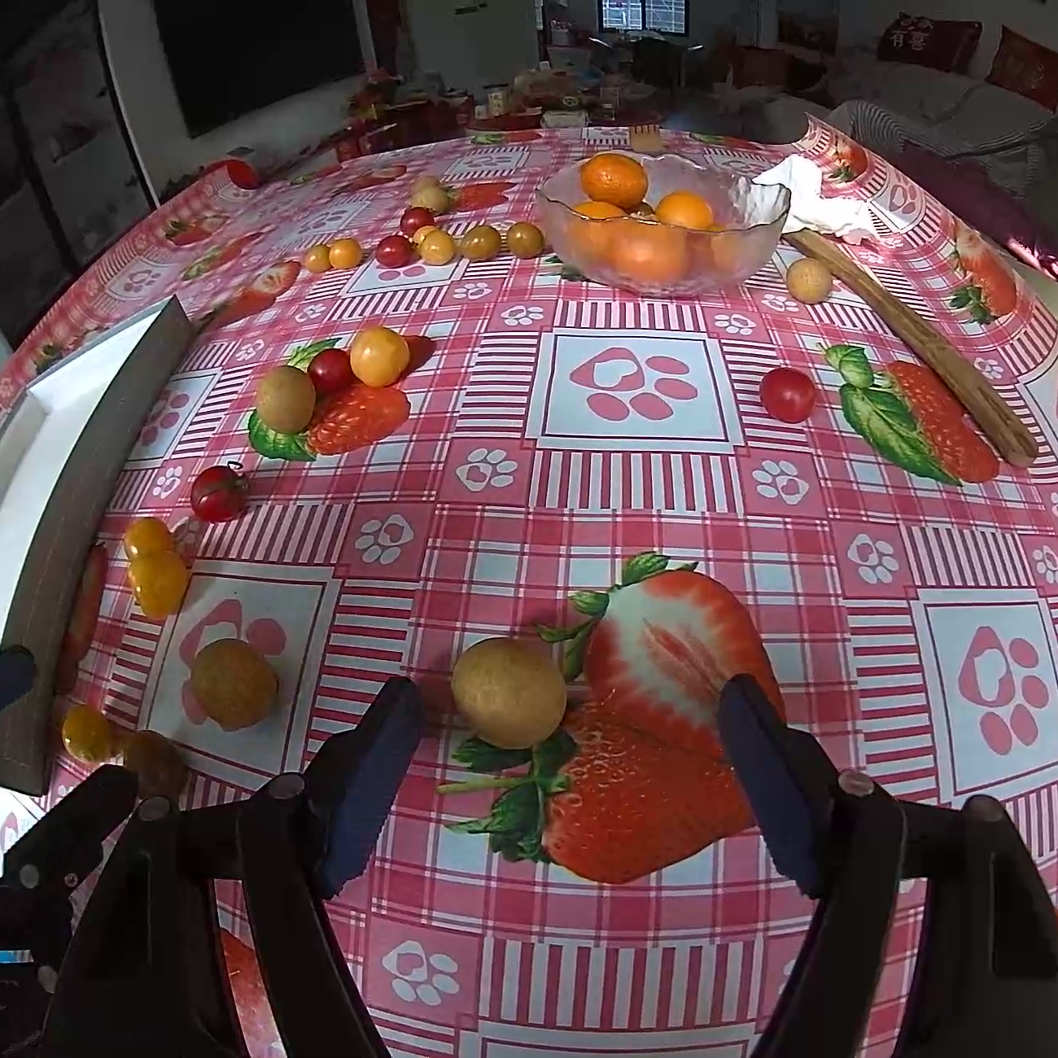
Query: Can you estimate how wide the tan fruit at (506,684) actually is? Reply in plain English.
Result: The width across the tan fruit at (506,684) works out to 2.4 cm.
Query: which is deeper the white tissue or the red tomato at (786,391)
Reply in plain English.
Result: Of the white tissue and the red tomato at (786,391), the one farther from the camera is the white tissue.
